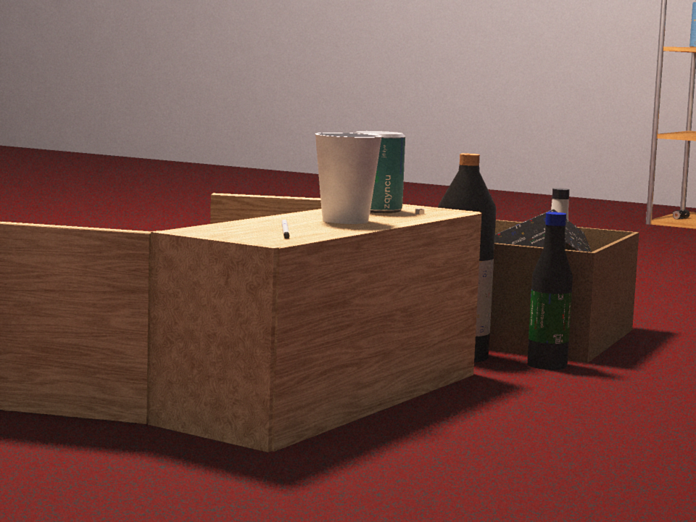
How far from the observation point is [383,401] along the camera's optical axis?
69.24 inches

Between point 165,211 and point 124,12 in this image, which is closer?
point 165,211

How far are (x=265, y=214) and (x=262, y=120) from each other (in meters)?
3.20

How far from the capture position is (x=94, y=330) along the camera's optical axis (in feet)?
5.38

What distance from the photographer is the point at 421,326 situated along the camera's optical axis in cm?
182.2

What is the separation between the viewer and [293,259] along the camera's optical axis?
5.079 ft

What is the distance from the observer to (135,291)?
162.2 cm

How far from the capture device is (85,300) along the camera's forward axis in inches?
64.47

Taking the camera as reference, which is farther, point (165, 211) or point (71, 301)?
point (165, 211)

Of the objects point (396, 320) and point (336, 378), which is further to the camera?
point (396, 320)

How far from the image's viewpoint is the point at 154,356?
5.360 ft

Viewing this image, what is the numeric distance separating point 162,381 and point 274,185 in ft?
9.91

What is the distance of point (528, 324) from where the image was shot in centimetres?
210.5

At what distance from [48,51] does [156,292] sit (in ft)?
14.26

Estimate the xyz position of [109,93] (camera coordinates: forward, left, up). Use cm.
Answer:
(559.0, 98.1, 68.8)

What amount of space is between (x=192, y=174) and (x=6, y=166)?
2.255 feet

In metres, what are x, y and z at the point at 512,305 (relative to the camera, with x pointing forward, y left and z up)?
(2.112, -0.257, -0.069)

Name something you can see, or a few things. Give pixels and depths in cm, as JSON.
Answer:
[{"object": "cup", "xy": [346, 175], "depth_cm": 174.4}]
